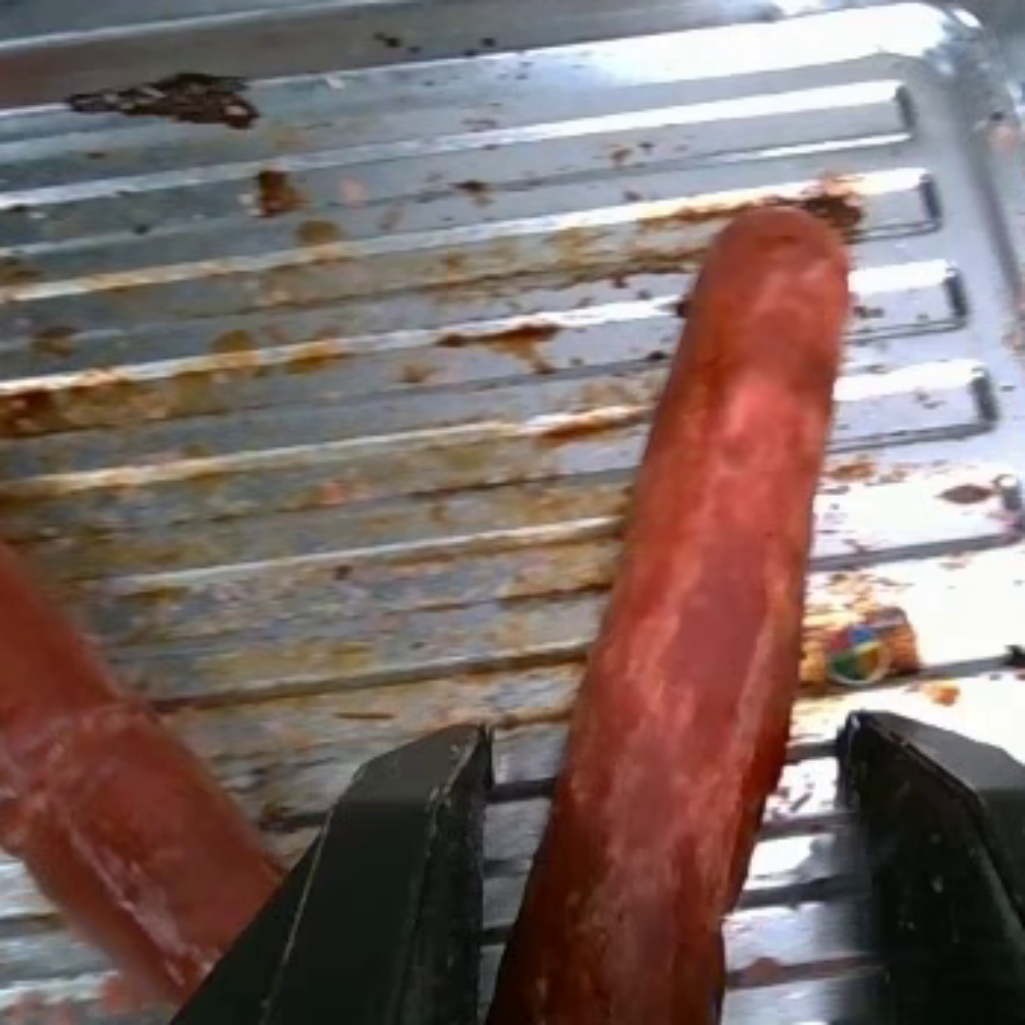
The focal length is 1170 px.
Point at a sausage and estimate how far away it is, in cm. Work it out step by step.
Location: (696, 546)
Edges: (569, 725), (777, 781)
Size in pixels = √((777 - 569)² + (781 - 725)²) = 215 px
Real size ≈ 1.7 cm
Distance from the camera = focal length × real size / size in pixels = 1170 × 1.7 / 215 = 9.3 cm
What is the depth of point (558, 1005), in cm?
8.1
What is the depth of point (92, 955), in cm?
9.7
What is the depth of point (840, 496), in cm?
11.5
